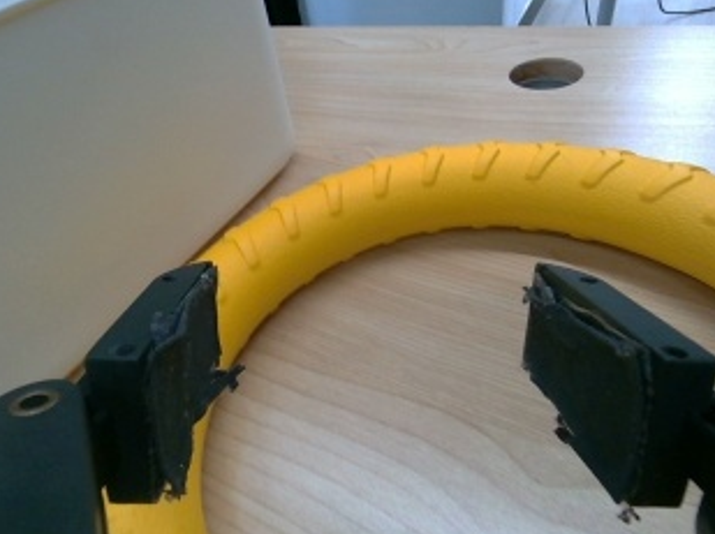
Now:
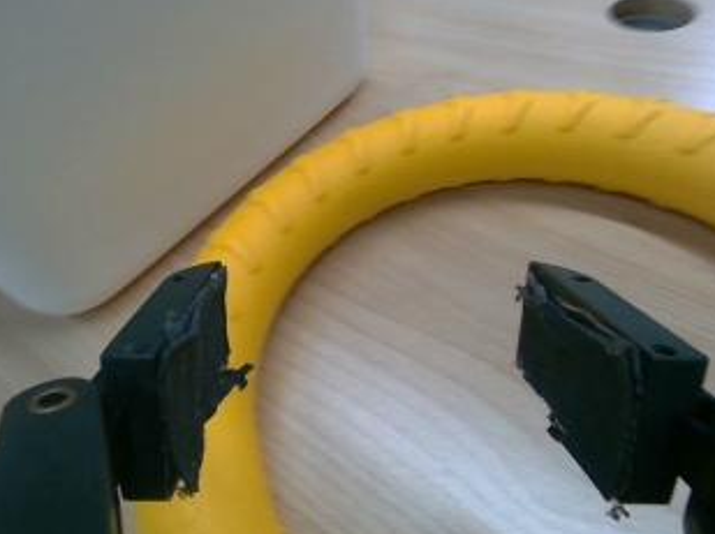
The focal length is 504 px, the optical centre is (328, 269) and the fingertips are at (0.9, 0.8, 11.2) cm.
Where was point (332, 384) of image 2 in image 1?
[283, 454]
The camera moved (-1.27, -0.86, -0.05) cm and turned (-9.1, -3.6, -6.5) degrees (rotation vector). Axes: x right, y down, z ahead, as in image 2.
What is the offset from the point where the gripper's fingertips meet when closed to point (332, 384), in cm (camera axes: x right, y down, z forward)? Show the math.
Same point in image 1: (283, 454)
Lens distortion: small
With the camera's turn undone = (283, 454) rotated by (9.1, 3.6, 6.5) degrees = (301, 363)
Parallax in x = 301 - 332 = -31 px
Pixels from centre = 301 - 328 = -27 px
Depth = (focal length × move right - pixels from centre × move ahead) / parallax = (504 × (-1.27) - (-27) × (-0.05)) / (-31) = (-640.08 - 1.35) / (-31) = -641.43 / (-31) = 20.7 cm
Right of the camera = (x - centre x) × depth / focal length = (332 - 328) × 20.7 / 504 = 0.2 cm
Down from the camera = (y - centre y) × depth / focal length = (384 - 269) × 20.7 / 504 = 4.7 cm
From the fingertips = (right, down, depth) - fingertips = (0.2, 4.7, 20.7) - (0.9, 0.8, 11.2) = (-0.7, 3.9, 9.5) cm
Between the fingers? no
